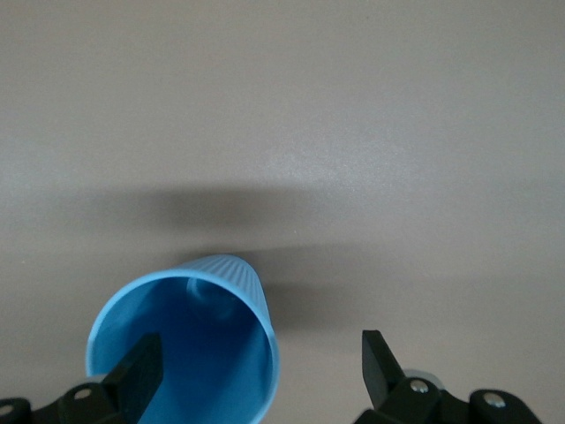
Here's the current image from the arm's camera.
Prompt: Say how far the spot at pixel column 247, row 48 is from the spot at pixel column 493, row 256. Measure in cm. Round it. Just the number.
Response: 24

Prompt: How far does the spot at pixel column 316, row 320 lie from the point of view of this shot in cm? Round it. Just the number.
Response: 26

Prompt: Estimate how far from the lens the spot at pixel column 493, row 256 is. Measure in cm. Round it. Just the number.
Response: 26

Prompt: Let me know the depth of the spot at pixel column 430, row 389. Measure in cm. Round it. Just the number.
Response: 10

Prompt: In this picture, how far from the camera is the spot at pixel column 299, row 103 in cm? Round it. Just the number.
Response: 25

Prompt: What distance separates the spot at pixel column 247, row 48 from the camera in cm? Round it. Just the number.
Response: 24

